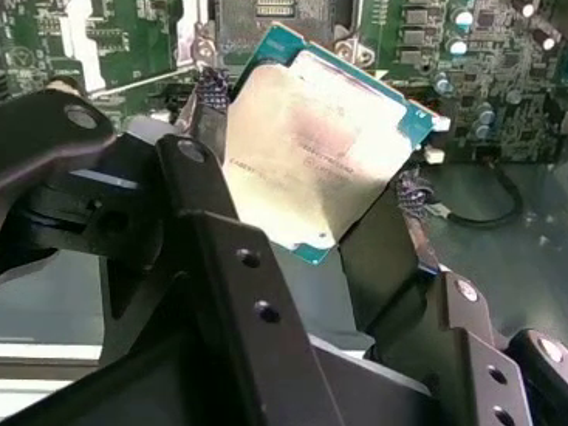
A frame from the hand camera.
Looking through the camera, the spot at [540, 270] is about 0.284 m away.
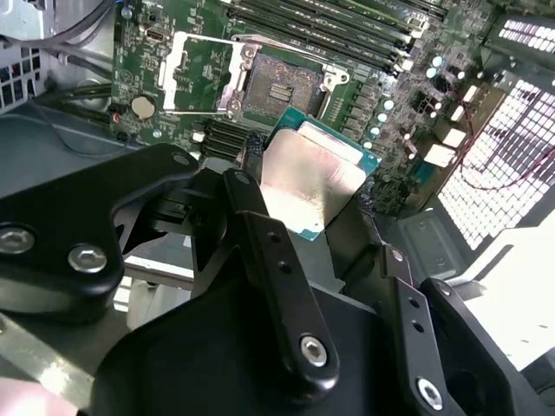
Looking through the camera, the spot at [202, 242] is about 0.111 m away.
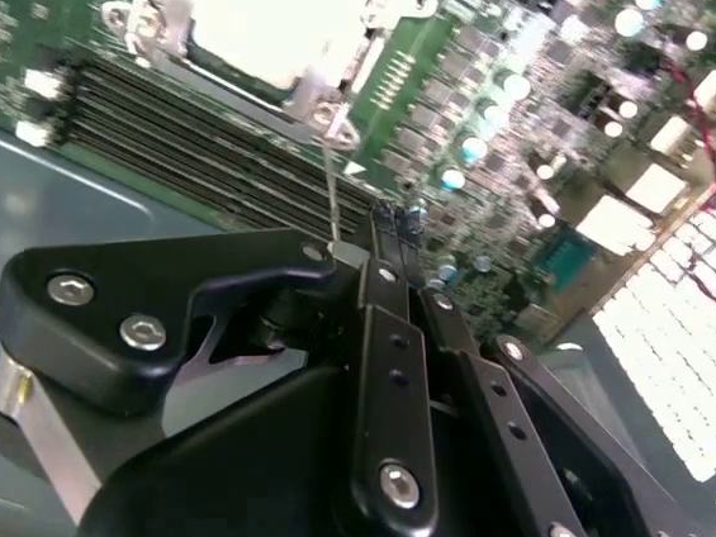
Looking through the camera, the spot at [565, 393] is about 0.109 m away.
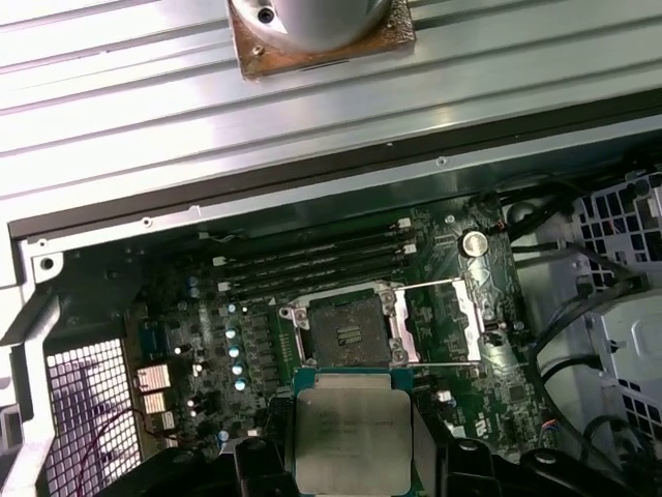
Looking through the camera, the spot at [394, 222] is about 0.330 m away.
